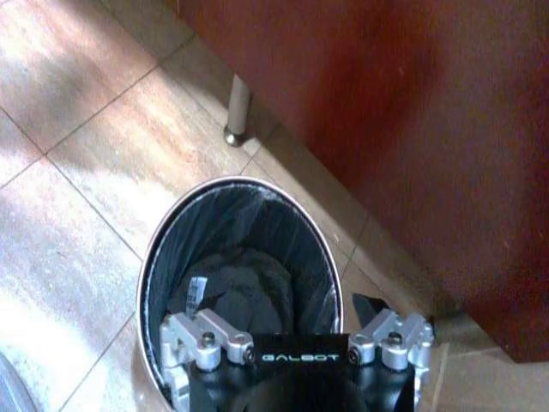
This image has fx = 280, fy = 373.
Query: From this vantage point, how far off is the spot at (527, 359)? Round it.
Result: Around 48 centimetres
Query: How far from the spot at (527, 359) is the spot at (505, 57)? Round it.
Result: Around 41 centimetres
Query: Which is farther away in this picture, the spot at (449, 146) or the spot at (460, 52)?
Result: The spot at (449, 146)
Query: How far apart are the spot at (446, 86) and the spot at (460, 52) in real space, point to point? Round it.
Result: Around 3 centimetres
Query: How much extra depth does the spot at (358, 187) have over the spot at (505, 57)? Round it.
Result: Around 19 centimetres
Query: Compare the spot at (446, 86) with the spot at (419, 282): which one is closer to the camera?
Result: The spot at (446, 86)
